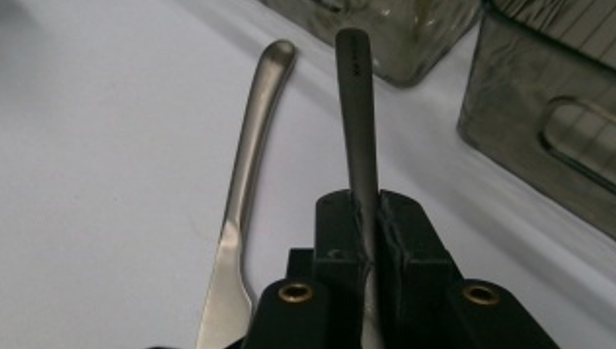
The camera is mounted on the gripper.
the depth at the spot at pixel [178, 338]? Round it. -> Around 18cm.
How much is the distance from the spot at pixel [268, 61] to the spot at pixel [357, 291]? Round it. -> approx 18cm
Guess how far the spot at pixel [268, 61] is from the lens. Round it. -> 23cm.
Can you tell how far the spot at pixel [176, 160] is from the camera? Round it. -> 22cm from the camera.
